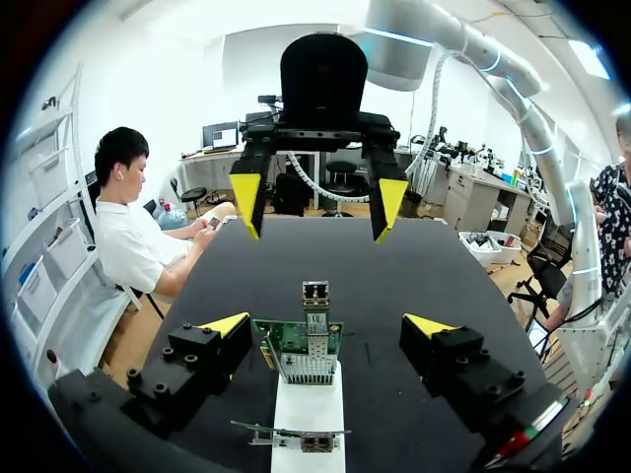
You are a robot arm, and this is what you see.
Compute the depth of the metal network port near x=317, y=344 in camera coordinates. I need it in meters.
Its depth is about 0.148 meters.

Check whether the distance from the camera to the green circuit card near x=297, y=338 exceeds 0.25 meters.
No.

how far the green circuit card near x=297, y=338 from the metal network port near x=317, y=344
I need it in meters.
Just about 0.017 meters.

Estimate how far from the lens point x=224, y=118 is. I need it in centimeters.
240.3 centimeters or so.

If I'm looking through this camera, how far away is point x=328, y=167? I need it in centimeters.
It's 215.0 centimeters away.

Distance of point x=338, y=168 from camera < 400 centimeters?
Yes.

